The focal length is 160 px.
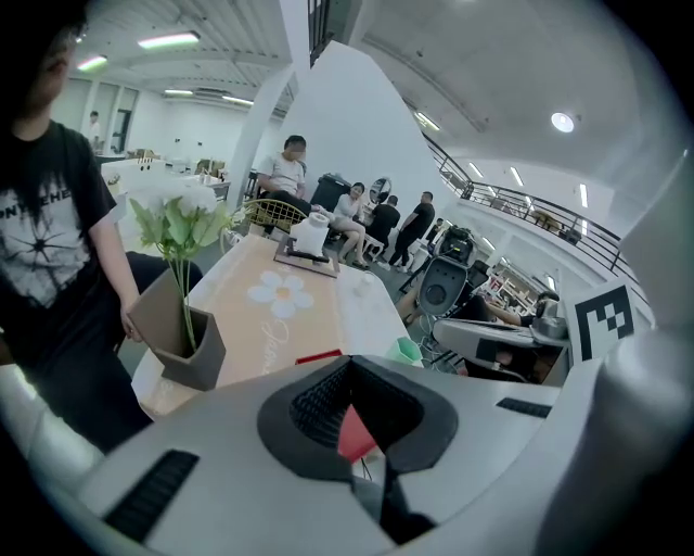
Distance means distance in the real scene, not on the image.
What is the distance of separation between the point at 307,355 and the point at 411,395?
296mm

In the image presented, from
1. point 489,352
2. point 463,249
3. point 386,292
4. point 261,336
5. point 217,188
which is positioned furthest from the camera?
point 217,188

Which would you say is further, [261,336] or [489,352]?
[261,336]

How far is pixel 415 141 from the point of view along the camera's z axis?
8.988ft

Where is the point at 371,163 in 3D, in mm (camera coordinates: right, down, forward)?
(451, -2195, 2773)

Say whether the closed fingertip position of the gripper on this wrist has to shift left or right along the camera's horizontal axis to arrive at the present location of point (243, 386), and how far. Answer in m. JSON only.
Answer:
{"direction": "left", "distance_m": 0.059}

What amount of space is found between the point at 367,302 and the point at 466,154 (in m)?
5.769

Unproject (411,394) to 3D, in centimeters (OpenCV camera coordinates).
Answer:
(2.8, 5.2, 6.0)

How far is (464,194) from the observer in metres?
4.184

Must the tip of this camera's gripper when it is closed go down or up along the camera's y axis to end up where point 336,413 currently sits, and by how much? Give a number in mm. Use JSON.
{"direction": "down", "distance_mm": 32}

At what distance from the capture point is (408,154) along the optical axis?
2.861m

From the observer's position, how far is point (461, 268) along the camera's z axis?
1134mm

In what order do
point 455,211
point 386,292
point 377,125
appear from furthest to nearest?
1. point 455,211
2. point 377,125
3. point 386,292

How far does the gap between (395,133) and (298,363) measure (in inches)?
152.89

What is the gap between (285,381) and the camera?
0.071 m

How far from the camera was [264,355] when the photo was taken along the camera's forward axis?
0.877ft

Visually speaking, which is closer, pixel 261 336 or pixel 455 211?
pixel 261 336

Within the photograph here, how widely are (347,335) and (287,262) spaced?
31.0 cm

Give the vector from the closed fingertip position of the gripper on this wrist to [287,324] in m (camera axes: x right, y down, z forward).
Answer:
(-0.145, 0.054, 0.242)

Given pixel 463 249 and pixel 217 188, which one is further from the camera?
pixel 217 188

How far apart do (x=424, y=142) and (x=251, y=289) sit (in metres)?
4.293

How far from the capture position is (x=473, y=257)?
1.151 m

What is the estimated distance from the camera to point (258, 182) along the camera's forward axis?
1.448 meters

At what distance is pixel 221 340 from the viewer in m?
0.215

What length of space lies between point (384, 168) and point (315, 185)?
1446 mm

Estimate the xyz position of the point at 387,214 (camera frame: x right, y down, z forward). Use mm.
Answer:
(665, -1052, 2608)

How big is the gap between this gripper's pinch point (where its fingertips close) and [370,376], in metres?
0.027
